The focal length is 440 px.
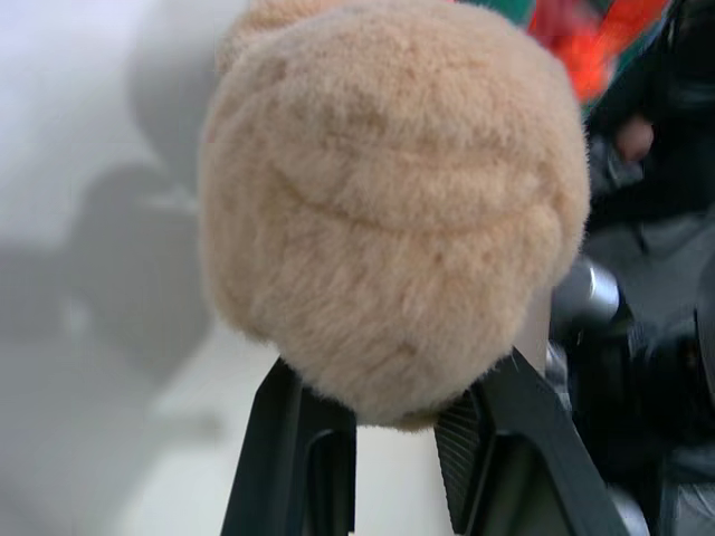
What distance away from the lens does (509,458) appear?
0.203 feet

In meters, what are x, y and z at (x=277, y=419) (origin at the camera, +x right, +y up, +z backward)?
(-0.011, -0.021, -0.061)

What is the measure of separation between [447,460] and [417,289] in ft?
0.117

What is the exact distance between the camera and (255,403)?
0.063 m

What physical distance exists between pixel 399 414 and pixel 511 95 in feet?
0.152

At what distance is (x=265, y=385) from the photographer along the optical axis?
0.065m

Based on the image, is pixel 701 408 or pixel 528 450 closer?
pixel 528 450

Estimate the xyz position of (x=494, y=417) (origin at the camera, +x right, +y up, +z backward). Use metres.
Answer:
(0.019, -0.020, -0.061)

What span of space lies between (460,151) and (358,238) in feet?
0.056

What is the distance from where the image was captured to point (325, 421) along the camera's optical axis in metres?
0.061

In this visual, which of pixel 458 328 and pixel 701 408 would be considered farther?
pixel 701 408

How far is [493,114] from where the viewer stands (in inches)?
2.18

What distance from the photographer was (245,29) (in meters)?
0.093

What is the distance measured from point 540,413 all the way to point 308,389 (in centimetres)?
3.3

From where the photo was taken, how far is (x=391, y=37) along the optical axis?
0.057 m

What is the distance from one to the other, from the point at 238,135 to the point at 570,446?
0.062m

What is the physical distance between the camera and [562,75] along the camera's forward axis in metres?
0.065

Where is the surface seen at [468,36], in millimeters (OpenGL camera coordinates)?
(15, 32, -59)

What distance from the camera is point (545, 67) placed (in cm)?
6.3

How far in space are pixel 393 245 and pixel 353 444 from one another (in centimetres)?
2.9

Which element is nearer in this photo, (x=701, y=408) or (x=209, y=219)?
(x=209, y=219)
